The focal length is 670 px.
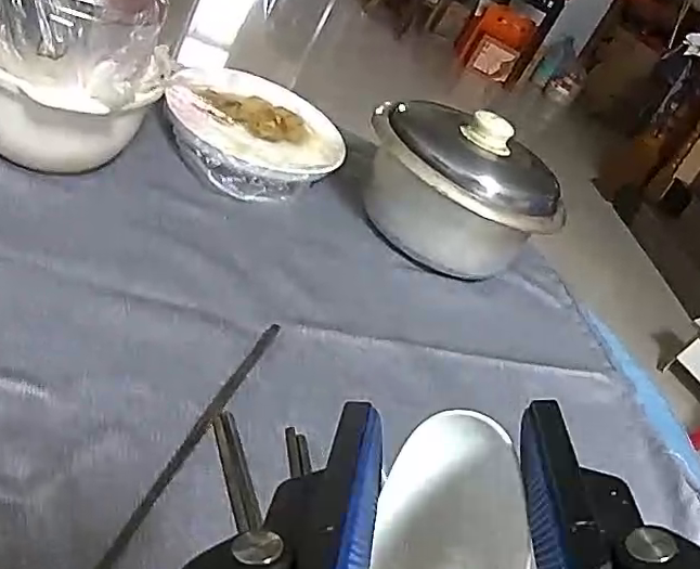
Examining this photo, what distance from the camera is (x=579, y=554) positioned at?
7.3 cm

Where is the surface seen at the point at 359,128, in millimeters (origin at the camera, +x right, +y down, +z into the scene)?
(29, -594, 2500)

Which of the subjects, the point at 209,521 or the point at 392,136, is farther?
the point at 392,136

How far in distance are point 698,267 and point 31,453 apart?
111.24 inches

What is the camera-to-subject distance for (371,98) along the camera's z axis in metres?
2.833

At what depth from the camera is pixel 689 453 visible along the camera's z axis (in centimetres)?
58.3

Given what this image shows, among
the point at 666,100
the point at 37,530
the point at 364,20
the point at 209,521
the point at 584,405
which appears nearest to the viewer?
the point at 37,530

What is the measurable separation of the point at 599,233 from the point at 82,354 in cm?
273.9

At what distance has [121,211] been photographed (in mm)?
499

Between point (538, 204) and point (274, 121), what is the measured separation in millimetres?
288

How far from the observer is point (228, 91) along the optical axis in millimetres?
692

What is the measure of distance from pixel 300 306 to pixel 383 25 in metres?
3.843

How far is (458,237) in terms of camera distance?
0.611m

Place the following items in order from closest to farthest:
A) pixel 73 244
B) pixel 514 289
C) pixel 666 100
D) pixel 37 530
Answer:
pixel 37 530 < pixel 73 244 < pixel 514 289 < pixel 666 100

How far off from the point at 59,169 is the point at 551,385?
46.1cm

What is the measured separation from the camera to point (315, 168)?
2.078 feet

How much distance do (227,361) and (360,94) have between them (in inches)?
99.20

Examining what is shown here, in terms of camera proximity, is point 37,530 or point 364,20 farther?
point 364,20

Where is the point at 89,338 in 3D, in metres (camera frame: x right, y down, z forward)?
(-0.163, 0.035, 0.393)

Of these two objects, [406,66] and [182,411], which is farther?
[406,66]

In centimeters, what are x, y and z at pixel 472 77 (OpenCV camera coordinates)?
(73.8, -127.0, 389.6)

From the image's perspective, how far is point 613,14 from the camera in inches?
180.07

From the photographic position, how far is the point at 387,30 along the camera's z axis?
385.6 cm
